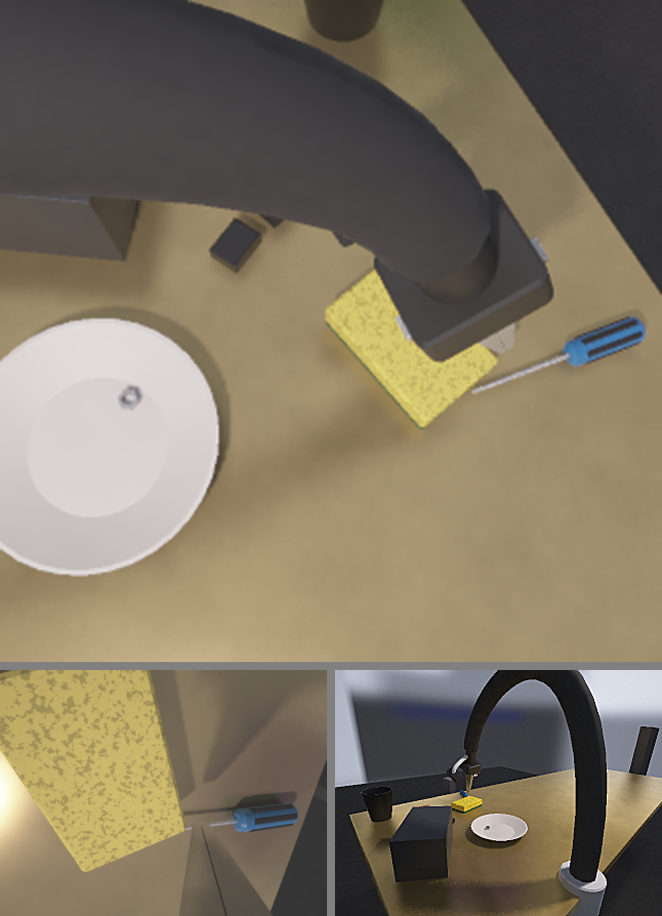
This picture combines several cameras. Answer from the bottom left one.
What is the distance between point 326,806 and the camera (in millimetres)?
1870

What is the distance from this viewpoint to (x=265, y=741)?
0.536 feet

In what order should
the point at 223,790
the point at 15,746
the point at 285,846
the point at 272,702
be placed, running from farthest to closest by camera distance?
the point at 285,846
the point at 223,790
the point at 272,702
the point at 15,746

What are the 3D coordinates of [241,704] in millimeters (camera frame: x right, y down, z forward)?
(50, -57, 143)

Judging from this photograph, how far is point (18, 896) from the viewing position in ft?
0.523

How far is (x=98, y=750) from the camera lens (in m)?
0.100

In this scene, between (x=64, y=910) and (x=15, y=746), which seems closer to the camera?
(x=15, y=746)

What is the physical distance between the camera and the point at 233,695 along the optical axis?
0.139 m

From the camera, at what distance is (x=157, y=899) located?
212 mm

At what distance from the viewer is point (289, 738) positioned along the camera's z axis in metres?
0.169

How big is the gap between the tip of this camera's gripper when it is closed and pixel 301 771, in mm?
115

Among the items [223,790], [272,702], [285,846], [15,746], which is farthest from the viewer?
[285,846]

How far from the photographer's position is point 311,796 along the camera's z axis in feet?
0.692

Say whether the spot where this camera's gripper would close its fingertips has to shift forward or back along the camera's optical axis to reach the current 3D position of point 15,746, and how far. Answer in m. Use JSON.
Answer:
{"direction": "back", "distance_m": 0.049}

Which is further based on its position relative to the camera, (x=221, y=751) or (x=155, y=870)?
(x=155, y=870)

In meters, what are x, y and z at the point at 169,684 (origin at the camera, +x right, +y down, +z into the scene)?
(0.004, -0.060, 0.124)

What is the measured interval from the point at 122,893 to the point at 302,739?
7.61 inches

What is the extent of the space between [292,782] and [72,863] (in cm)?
18.9

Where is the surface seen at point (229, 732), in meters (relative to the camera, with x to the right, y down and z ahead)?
(0.044, -0.041, 0.150)

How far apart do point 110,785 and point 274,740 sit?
4.98 inches

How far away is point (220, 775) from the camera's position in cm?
16.5

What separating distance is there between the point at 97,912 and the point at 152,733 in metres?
0.167

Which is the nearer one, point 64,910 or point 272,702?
point 272,702

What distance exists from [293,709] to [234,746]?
0.050 m

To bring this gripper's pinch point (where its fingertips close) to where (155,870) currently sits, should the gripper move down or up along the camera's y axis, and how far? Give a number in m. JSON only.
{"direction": "down", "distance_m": 0.046}

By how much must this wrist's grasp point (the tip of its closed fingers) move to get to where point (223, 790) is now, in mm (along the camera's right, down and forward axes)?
(24, -23, 34)

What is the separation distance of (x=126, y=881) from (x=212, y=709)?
0.485ft
